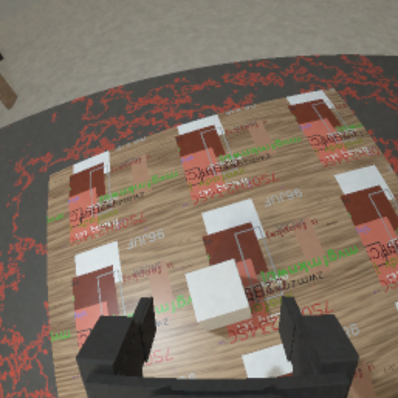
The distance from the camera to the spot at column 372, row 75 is 43 centimeters.
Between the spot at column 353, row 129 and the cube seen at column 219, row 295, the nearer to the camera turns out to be the cube seen at column 219, row 295.
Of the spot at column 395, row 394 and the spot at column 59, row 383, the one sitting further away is the spot at column 59, row 383.
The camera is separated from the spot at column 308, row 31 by 172 centimeters.
